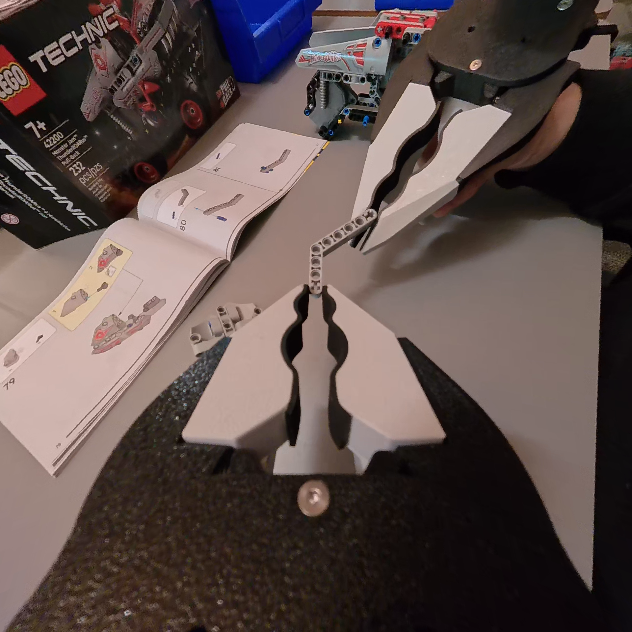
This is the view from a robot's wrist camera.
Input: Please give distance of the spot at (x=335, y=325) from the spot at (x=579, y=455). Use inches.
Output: about 6.6in
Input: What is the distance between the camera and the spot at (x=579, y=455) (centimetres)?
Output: about 15.1cm
